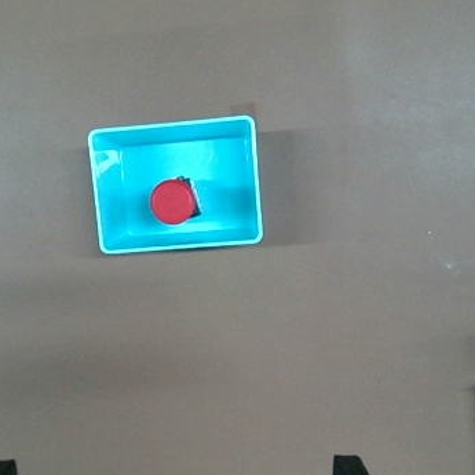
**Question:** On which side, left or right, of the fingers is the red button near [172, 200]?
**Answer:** left

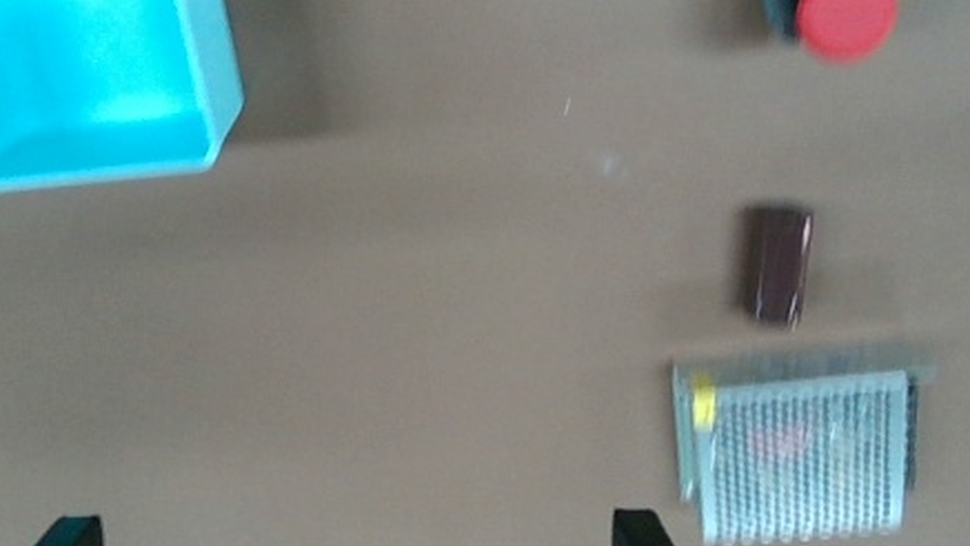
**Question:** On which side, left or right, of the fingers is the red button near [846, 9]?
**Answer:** right

